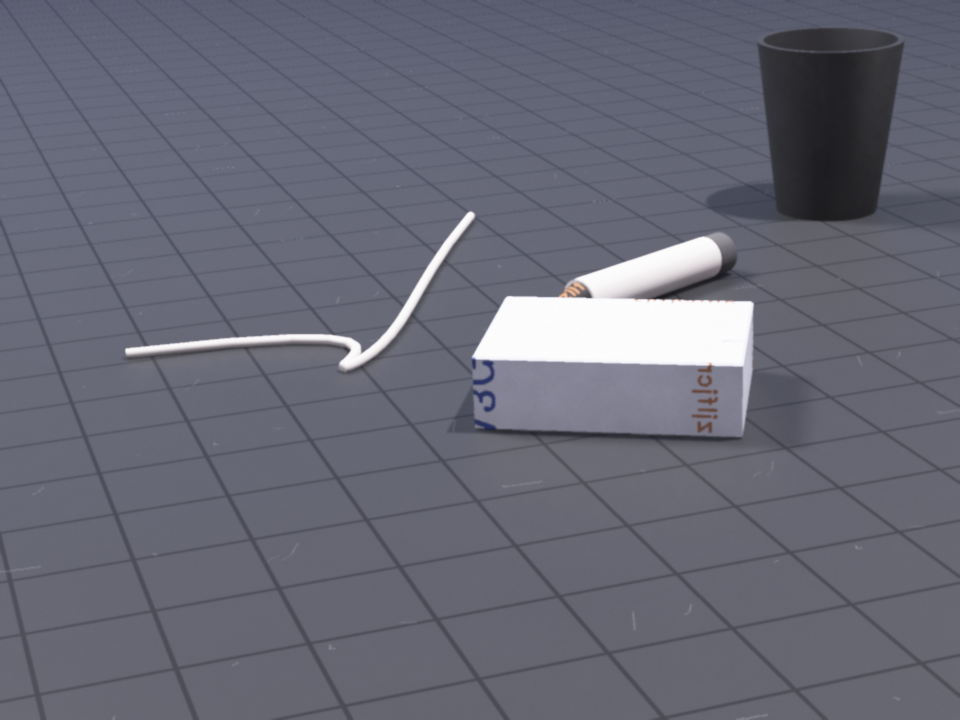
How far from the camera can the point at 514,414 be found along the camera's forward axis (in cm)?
67.8

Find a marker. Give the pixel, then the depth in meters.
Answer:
[658,271], 0.811 meters

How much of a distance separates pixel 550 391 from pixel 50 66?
2.773 ft

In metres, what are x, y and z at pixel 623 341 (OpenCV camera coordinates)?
(0.052, -0.007, 0.683)

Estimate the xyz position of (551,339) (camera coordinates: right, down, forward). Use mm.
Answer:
(26, -7, 688)

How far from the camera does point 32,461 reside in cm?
67.0

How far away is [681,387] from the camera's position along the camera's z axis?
66.2 cm

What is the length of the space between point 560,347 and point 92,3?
1134mm

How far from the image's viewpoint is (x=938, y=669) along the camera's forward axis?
1.660ft

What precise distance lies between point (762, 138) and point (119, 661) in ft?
2.184

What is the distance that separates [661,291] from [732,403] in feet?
0.531

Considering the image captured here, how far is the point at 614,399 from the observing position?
66.9 centimetres

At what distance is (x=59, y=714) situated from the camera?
0.501 meters

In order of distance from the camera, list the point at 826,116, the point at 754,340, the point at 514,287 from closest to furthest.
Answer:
the point at 754,340, the point at 514,287, the point at 826,116

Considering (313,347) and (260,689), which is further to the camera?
(313,347)

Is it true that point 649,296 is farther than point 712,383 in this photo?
Yes

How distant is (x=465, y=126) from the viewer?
116.1cm

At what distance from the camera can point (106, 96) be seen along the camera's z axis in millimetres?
1292
